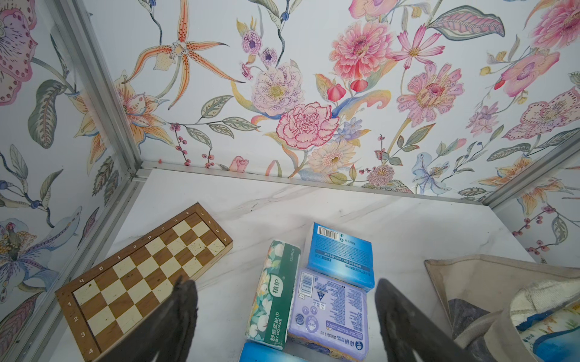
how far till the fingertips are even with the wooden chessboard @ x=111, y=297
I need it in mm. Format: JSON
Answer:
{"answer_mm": 137}
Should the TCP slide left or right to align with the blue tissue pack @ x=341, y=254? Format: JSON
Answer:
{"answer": "right"}
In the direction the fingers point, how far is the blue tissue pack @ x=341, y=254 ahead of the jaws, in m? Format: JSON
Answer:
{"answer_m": 0.230}
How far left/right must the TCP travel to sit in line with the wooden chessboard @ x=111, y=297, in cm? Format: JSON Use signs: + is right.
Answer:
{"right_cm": -26.8}
